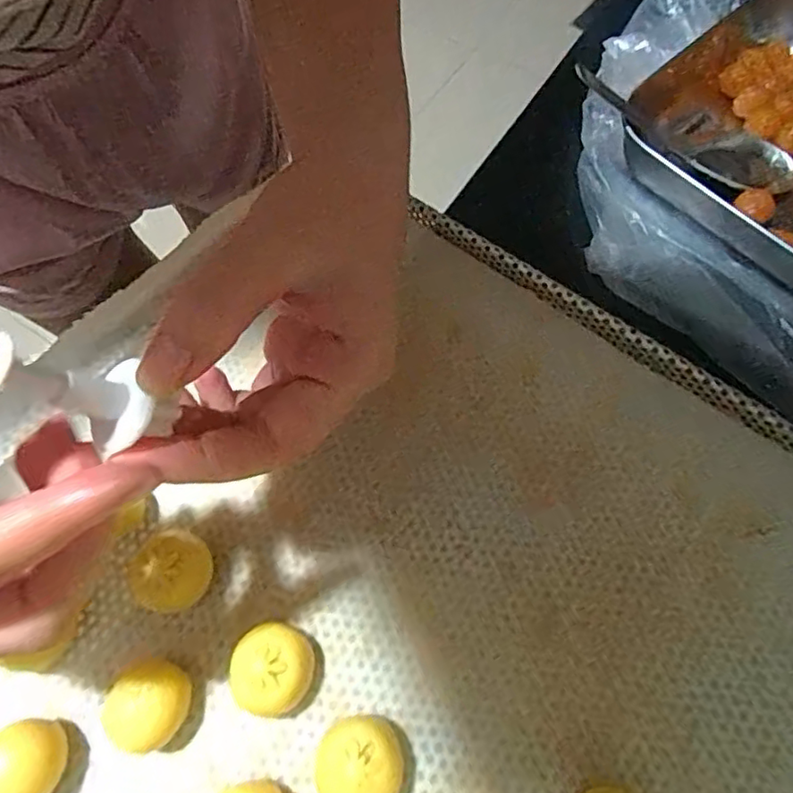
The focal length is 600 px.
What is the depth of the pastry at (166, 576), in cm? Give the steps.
Endpoints: (127, 571), (215, 571)
Physical size: about 3.4 cm
Size in pixels = 215 - 127 = 88 px
Distance from the camera = focal length * physical size / size in pixels = 600 * 3.4 / 88 = 23.2 cm
